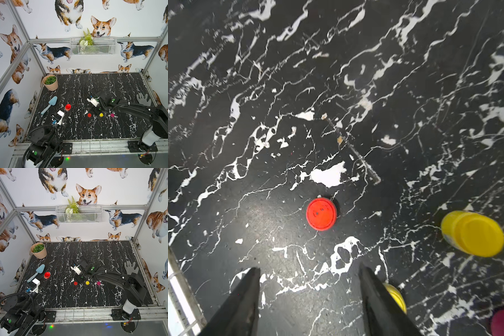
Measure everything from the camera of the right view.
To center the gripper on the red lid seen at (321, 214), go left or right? Right.
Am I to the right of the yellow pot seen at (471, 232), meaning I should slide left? No
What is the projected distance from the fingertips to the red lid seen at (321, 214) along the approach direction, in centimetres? 9.9 centimetres.
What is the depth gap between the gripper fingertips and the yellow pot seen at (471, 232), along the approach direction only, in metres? Roughly 0.055 metres ahead of the tips.
